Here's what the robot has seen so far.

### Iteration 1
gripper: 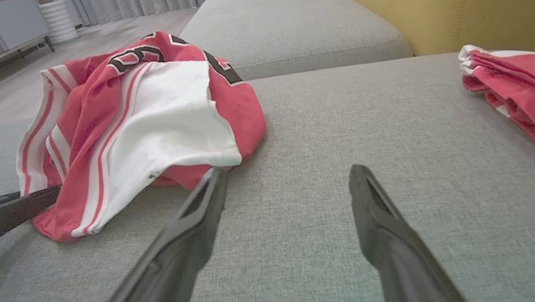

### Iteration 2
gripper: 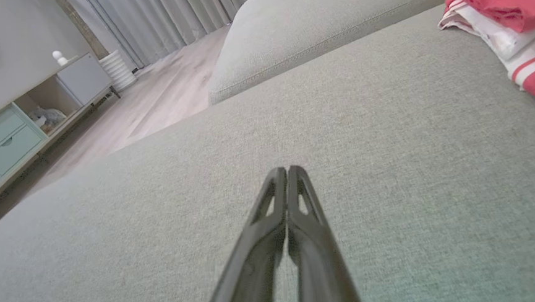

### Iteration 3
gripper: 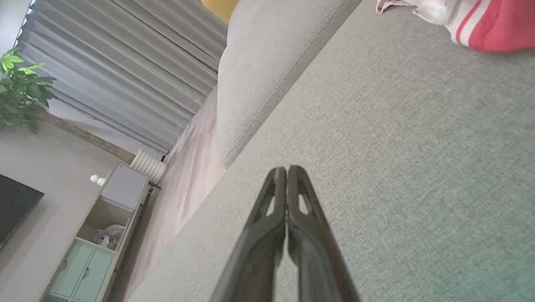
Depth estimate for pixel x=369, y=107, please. ~225 millimetres.
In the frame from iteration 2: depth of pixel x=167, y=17 ~3626 millimetres.
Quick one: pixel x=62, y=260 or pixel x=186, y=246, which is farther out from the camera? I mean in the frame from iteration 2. Pixel x=62, y=260.
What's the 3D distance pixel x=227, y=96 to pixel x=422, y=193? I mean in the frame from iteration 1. ~159 millimetres.
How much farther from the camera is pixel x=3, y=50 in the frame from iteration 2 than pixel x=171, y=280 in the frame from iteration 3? 2066 millimetres.
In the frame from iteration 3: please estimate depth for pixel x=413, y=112 ~187 millimetres.
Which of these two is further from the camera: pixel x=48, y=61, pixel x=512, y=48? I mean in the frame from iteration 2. Pixel x=48, y=61.
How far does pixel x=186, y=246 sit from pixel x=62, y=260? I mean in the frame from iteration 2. ~159 millimetres.
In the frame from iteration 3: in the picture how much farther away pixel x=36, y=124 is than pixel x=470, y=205 ~3022 millimetres.
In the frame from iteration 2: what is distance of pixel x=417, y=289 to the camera ~136 millimetres.
